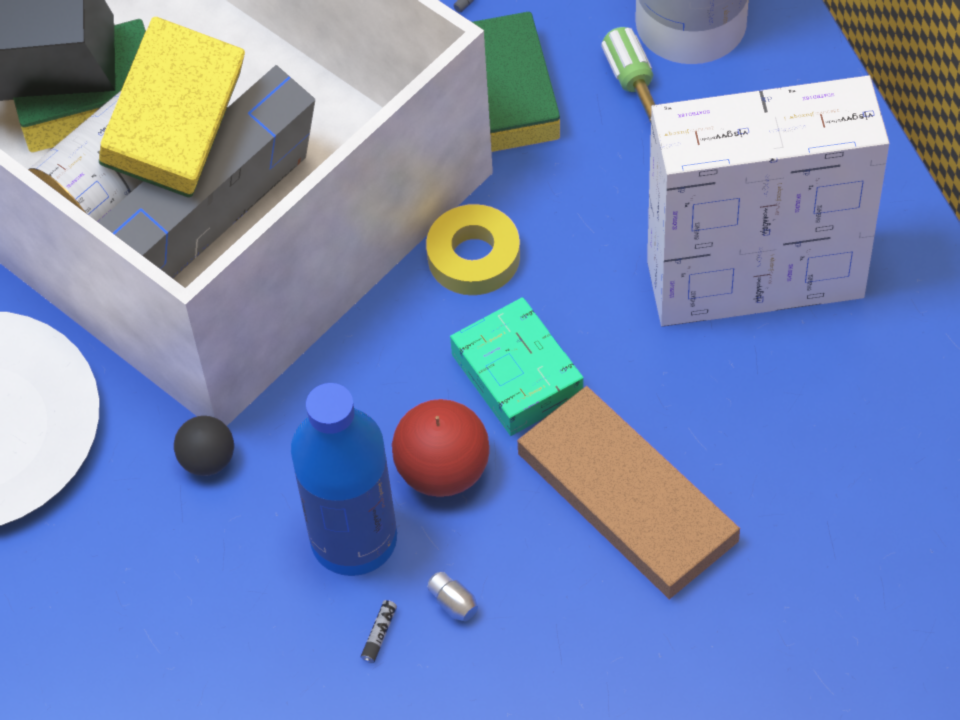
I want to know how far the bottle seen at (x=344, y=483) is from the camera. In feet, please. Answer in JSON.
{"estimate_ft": 5.3}

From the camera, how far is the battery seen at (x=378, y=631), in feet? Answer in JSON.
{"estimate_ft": 5.5}

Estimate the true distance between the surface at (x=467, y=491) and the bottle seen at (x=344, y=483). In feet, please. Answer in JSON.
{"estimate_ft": 0.5}

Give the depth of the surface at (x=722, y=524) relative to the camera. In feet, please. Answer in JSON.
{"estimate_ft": 5.6}

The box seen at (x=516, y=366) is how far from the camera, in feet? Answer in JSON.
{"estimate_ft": 5.8}

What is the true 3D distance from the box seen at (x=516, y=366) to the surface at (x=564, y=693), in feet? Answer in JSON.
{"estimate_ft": 0.8}

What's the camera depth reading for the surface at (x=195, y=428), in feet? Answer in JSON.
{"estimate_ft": 5.7}

